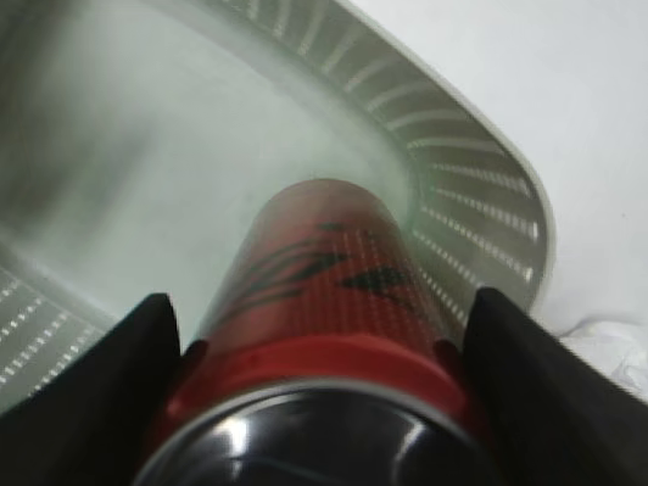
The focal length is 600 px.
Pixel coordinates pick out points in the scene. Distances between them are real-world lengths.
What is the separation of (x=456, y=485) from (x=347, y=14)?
19.8 centimetres

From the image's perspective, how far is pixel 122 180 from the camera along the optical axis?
0.910 feet

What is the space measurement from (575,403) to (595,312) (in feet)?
0.789

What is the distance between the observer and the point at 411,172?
279 millimetres

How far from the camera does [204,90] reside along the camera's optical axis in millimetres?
271

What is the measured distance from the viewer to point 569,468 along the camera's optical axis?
79 mm

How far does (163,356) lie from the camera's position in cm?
10.6

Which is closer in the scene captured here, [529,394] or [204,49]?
[529,394]

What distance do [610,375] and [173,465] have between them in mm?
240

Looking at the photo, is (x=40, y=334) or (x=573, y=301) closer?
(x=40, y=334)

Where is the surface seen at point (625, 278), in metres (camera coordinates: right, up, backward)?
(0.149, -0.017, -0.297)

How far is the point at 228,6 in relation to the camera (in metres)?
0.260

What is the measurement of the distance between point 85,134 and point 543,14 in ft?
0.714

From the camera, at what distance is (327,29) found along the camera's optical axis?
24.7 cm

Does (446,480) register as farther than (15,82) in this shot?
No

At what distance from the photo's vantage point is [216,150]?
0.911ft

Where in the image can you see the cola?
[316,300]

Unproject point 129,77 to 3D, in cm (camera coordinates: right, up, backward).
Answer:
(-8.7, 7.4, -26.6)

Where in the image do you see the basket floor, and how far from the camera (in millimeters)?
(123, 152), 274 millimeters
